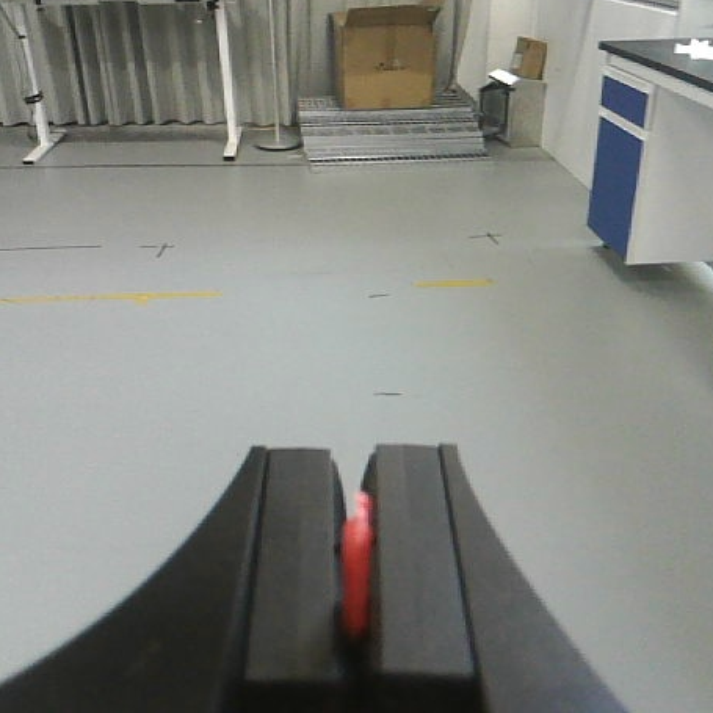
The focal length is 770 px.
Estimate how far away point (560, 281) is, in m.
2.658
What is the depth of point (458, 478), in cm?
10.6
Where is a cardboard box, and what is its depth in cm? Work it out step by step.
Position in the image: (384, 46)
Edge pixels: (391, 6), (394, 107)
Size in pixels = √((394 − 391)² + (107 − 6)²) = 101 px
Real size ≈ 51.0 cm
Distance = focal length × real size / size in pixels = 770 × 51.0 / 101 = 388.8 cm
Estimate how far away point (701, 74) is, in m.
2.034
